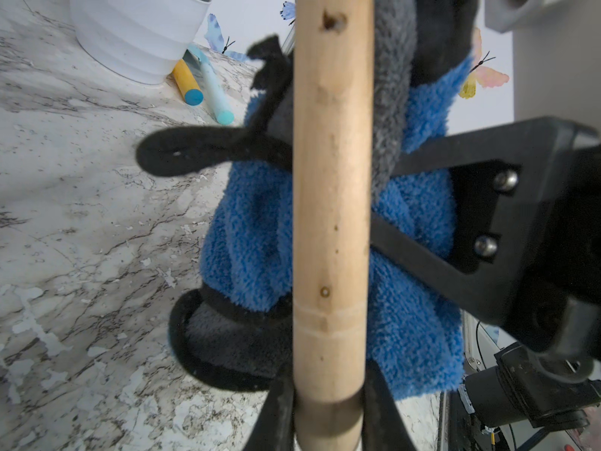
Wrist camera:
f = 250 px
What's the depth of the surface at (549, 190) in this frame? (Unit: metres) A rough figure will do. I'd say 0.06 meters.
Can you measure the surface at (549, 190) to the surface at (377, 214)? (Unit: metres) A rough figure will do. 0.05 meters or so.
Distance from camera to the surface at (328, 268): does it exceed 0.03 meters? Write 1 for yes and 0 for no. 1
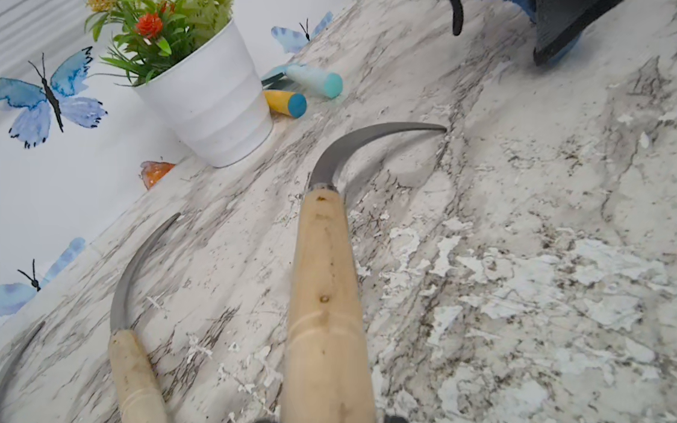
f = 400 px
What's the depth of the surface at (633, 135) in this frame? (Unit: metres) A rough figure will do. I'd say 0.23 meters.
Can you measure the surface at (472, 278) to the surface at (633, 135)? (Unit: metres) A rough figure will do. 0.12 meters or so.
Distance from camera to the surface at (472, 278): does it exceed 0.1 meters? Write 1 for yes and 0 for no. 1
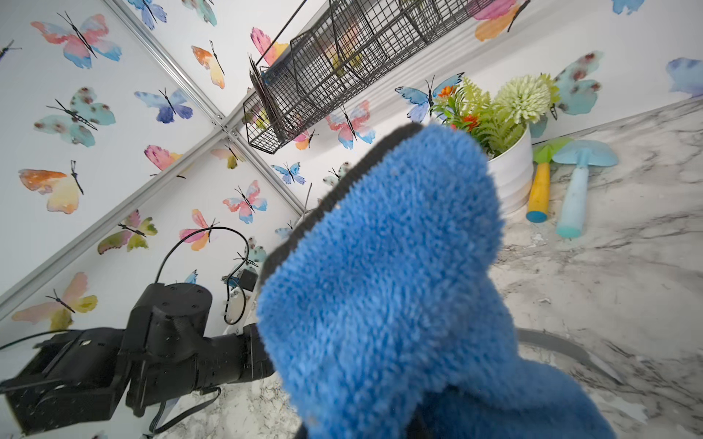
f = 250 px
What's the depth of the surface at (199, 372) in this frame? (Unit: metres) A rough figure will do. I'd say 0.25 meters.
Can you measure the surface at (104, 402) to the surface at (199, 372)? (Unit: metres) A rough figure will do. 0.07 meters or so.
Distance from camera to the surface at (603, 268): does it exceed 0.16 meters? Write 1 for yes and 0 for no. 1
